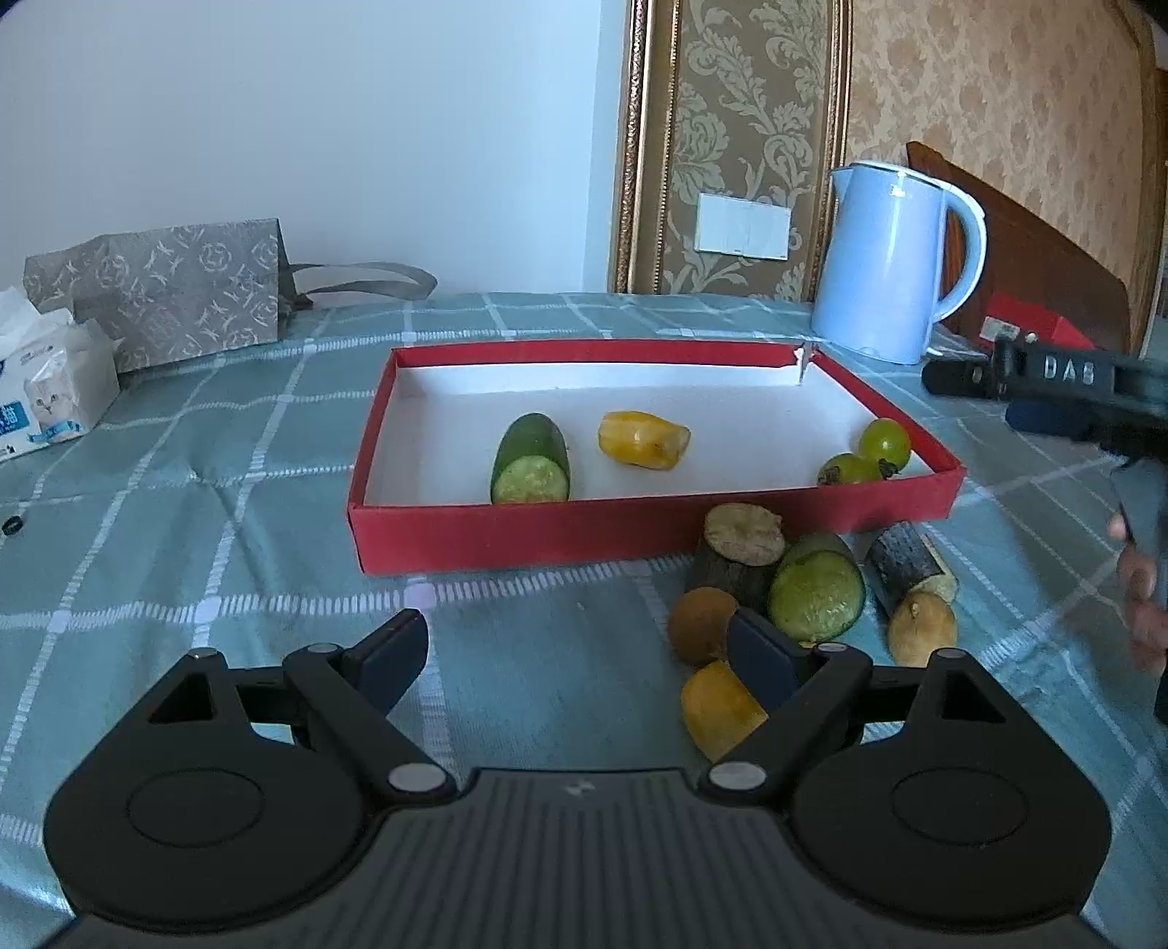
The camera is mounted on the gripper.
Q1. Which way do you tap the yellow fruit at pixel <642, 439>, left or right in this view, to close the gap between it and the blue kettle at pixel <877, 304>?
A1. right

Q2. Subtracting the camera distance of the yellow fruit at pixel <642, 439> from that of the blue kettle at pixel <877, 304>, is the result positive or negative?
A2. positive

Q3. A laser rangefinder at the camera fires one pulse that strikes both the yellow fruit at pixel <642, 439> and the blue kettle at pixel <877, 304>. Does the reflection off the yellow fruit at pixel <642, 439> come back earlier?
A3. yes

Q4. The grey patterned bag at pixel <188, 291> lands on which side, right or left, if the image is flipped top-to-bottom?
A4. left

